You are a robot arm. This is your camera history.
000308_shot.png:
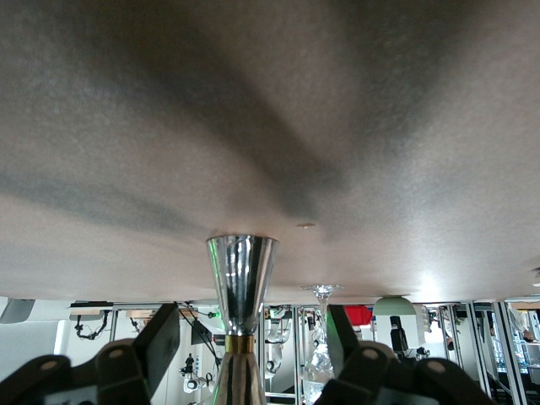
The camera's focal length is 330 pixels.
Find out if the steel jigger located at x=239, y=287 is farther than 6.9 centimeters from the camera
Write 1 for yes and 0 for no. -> 1
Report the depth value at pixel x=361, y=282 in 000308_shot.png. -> From the lens, pixel x=361, y=282 in 000308_shot.png is about 47.8 centimeters away.
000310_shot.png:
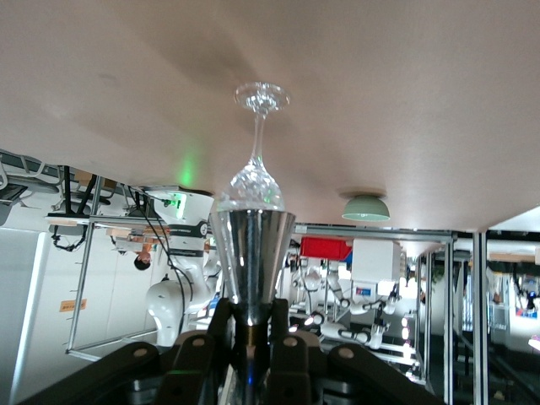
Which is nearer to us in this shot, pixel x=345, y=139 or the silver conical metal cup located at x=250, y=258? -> Weighing pixel x=345, y=139 against the silver conical metal cup located at x=250, y=258 for camera distance, the nearer is the silver conical metal cup located at x=250, y=258.
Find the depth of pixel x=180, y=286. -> The depth of pixel x=180, y=286 is 103.2 centimeters.
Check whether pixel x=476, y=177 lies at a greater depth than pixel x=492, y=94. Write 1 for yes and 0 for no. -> 1
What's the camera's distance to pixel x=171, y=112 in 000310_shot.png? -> In camera coordinates, pixel x=171, y=112 in 000310_shot.png has a depth of 47.0 centimeters.
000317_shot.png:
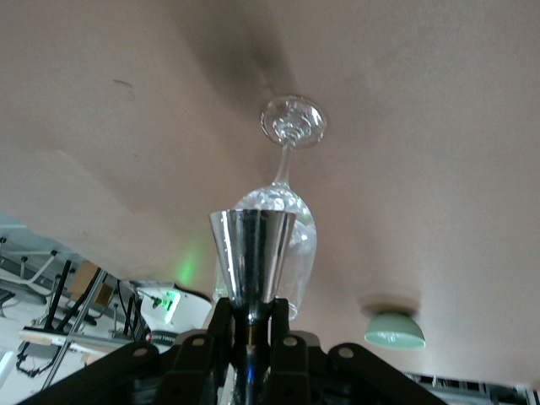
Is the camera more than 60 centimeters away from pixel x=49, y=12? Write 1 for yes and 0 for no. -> 0
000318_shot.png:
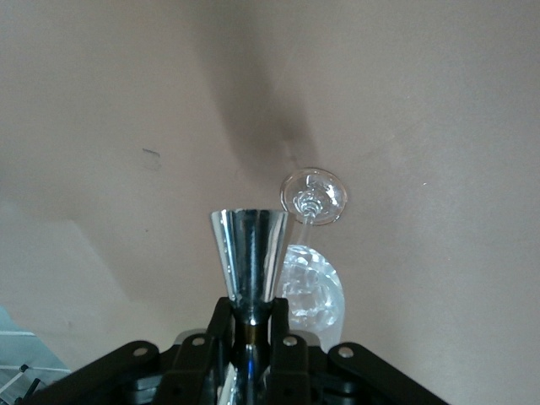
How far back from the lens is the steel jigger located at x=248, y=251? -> The steel jigger located at x=248, y=251 has a depth from the camera of 14.2 centimeters.
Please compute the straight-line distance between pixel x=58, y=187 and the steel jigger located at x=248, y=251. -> In the real scene, pixel x=58, y=187 and the steel jigger located at x=248, y=251 are separated by 38.9 centimeters, point to point.
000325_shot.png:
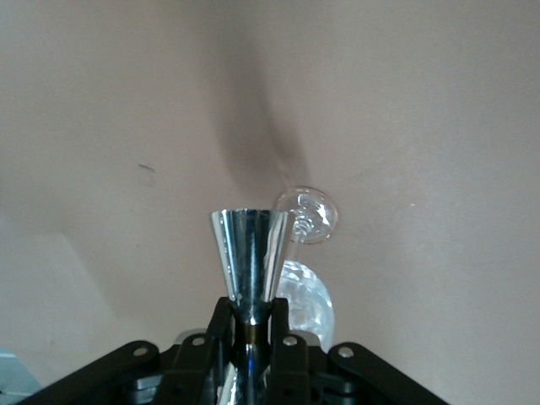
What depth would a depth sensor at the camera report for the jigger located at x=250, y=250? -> From the lens, the jigger located at x=250, y=250 is about 14.0 centimeters away.
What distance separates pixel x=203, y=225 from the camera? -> In this image, the depth of pixel x=203, y=225 is roughly 38.6 centimeters.
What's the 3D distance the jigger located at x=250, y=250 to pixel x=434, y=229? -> Measured in 3D, the distance from the jigger located at x=250, y=250 to pixel x=434, y=229 is 25.1 centimeters.
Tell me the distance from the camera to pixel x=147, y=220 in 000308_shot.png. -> The image puts pixel x=147, y=220 in 000308_shot.png at a depth of 13.8 centimeters.
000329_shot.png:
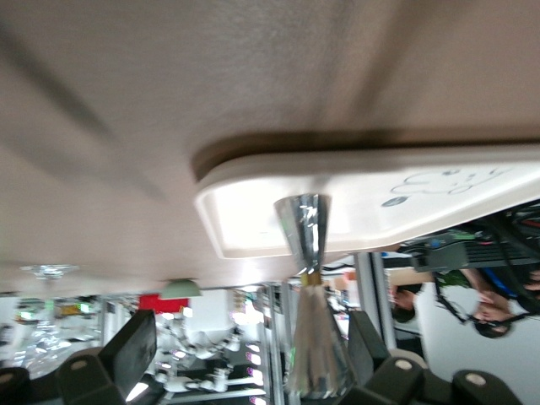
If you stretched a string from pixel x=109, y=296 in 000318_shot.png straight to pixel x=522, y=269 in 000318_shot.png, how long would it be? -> Pixel x=522, y=269 in 000318_shot.png lies at a distance from pixel x=109, y=296 in 000318_shot.png of about 57.1 centimeters.
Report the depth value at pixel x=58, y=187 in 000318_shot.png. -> From where the picture was taken, pixel x=58, y=187 in 000318_shot.png is about 42.1 centimeters away.
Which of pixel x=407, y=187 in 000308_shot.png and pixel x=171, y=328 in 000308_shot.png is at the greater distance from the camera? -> Checking pixel x=407, y=187 in 000308_shot.png against pixel x=171, y=328 in 000308_shot.png, the farther from the camera turns out to be pixel x=171, y=328 in 000308_shot.png.
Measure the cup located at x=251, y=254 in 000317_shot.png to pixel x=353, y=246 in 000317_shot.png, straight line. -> The actual distance between the cup located at x=251, y=254 in 000317_shot.png and pixel x=353, y=246 in 000317_shot.png is close to 42.3 centimeters.
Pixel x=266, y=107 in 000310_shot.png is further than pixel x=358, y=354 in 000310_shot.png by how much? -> Seen from the camera, pixel x=266, y=107 in 000310_shot.png lies further off than pixel x=358, y=354 in 000310_shot.png by about 31.0 centimeters.
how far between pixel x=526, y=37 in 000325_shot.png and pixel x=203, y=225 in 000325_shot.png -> The real-world distance between pixel x=526, y=37 in 000325_shot.png and pixel x=203, y=225 in 000325_shot.png is approximately 33.7 centimeters.
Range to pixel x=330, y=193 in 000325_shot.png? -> The z-distance from the camera to pixel x=330, y=193 in 000325_shot.png is 33.0 centimeters.
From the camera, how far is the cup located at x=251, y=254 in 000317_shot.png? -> The distance between the lens and the cup located at x=251, y=254 in 000317_shot.png is 14.0 centimeters.
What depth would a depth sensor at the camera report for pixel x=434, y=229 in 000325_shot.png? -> The estimated depth of pixel x=434, y=229 in 000325_shot.png from the camera is 32.4 centimeters.
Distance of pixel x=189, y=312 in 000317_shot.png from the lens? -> The camera's distance to pixel x=189, y=312 in 000317_shot.png comes out to 89.1 centimeters.
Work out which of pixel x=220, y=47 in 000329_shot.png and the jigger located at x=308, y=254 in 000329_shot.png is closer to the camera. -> Looking at pixel x=220, y=47 in 000329_shot.png and the jigger located at x=308, y=254 in 000329_shot.png, the camera sits closer to pixel x=220, y=47 in 000329_shot.png.
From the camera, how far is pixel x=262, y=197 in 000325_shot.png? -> Pixel x=262, y=197 in 000325_shot.png lies at roughly 35.0 centimeters from the camera.
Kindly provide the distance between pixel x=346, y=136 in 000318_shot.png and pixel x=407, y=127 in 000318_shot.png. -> distance from pixel x=346, y=136 in 000318_shot.png to pixel x=407, y=127 in 000318_shot.png is roughly 5.3 centimeters
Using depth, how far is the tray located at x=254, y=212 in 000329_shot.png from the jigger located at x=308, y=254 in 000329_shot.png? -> Taking depth into account, the tray located at x=254, y=212 in 000329_shot.png and the jigger located at x=308, y=254 in 000329_shot.png are 5.3 centimeters apart.
